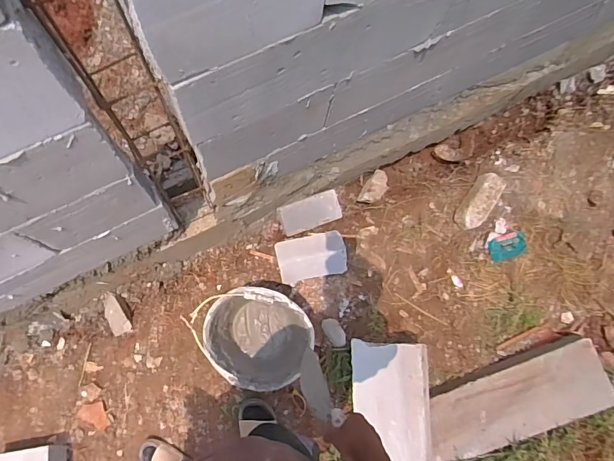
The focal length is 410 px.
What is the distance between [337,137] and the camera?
1229mm

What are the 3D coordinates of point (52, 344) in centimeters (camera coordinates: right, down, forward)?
(-81.1, 36.4, 123.9)

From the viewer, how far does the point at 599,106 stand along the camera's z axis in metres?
1.539

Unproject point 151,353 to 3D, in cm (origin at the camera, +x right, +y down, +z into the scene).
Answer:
(-48.2, 38.2, 121.9)

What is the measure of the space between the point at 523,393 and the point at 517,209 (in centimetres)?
56.0

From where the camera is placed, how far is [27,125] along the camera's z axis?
580mm

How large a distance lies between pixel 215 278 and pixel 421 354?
631 mm

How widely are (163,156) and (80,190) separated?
458 mm

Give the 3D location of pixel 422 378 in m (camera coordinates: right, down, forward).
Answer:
(0.299, 0.389, 1.062)

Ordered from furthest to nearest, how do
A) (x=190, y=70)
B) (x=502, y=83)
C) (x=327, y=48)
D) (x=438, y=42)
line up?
(x=502, y=83), (x=438, y=42), (x=327, y=48), (x=190, y=70)

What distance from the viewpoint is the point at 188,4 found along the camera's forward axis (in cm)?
54.8

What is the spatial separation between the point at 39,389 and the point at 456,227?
140.5 cm

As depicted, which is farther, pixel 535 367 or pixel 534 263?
pixel 534 263

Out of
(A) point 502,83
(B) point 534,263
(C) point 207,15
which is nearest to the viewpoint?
(C) point 207,15

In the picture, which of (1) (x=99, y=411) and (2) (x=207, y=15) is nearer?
(2) (x=207, y=15)

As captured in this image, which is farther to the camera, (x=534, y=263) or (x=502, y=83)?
(x=502, y=83)

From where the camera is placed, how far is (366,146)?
4.434 ft

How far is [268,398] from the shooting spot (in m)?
1.200

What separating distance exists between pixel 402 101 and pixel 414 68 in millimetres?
149

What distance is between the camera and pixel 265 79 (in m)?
0.784

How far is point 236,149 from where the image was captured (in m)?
0.963

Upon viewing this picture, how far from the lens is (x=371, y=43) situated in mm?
865

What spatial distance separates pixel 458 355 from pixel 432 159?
2.412 ft
